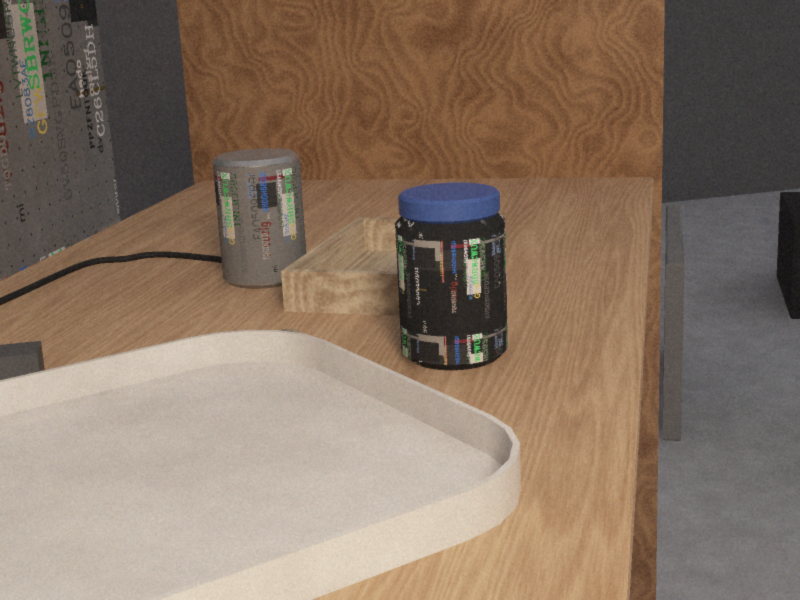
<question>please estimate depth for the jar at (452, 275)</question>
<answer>754 mm</answer>
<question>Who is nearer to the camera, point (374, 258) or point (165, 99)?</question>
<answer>Point (374, 258)</answer>
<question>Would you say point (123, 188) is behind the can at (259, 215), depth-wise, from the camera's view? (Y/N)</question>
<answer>Y</answer>
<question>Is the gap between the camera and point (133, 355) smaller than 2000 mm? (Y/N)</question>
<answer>Y</answer>
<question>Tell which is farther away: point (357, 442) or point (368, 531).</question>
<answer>Point (357, 442)</answer>
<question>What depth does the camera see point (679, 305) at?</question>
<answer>2349 mm</answer>
